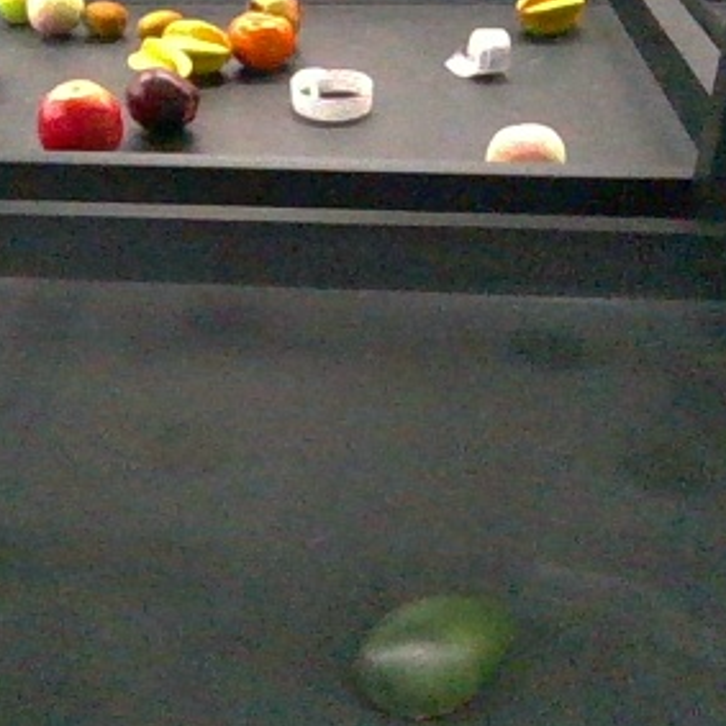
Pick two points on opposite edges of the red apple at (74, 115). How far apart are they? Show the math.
Actual size ≈ 9.0 cm
Edge pixels: (39, 115), (121, 115)
Size in the image = 121 - 39 = 82 px
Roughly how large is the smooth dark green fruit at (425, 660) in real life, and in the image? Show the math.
Actual size ≈ 8.5 cm
Edge pixels: (379, 706), (488, 598)
Size in the image = √((488 - 379)² + (706 - 598)²) = 153 px
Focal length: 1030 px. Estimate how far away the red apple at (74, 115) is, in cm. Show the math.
Depth = focal length · actual size / size in the image = 1030 · 9.0 / 82 = 113.0 cm
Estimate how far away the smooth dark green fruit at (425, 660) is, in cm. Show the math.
Depth = focal length · actual size / size in the image = 1030 · 8.5 / 153 = 57.2 cm
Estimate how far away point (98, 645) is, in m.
0.595
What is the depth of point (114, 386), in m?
0.795
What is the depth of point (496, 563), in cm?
63.6
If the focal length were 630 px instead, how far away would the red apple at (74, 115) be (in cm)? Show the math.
Depth = focal length · actual size / size in the image = 630 · 9.0 / 82 = 69.1 cm
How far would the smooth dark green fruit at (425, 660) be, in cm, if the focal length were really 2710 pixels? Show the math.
Depth = focal length · actual size / size in the image = 2710 · 8.5 / 153 = 150.6 cm
